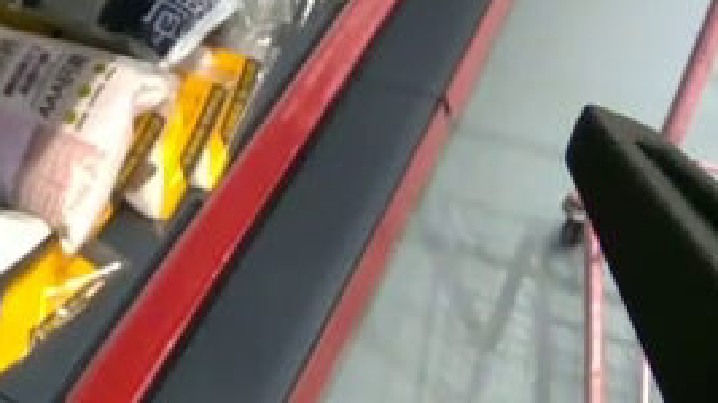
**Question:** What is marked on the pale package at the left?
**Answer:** Dark printed text, including "AAA"

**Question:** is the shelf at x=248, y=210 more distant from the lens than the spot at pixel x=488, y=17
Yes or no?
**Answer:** no

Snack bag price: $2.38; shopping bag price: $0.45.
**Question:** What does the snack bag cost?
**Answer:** The snack bag costs $2.38.

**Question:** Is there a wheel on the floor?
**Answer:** Yes, there is a small wheel on the floor at the right.

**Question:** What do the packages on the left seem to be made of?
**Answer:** They seem to be made of plastic.

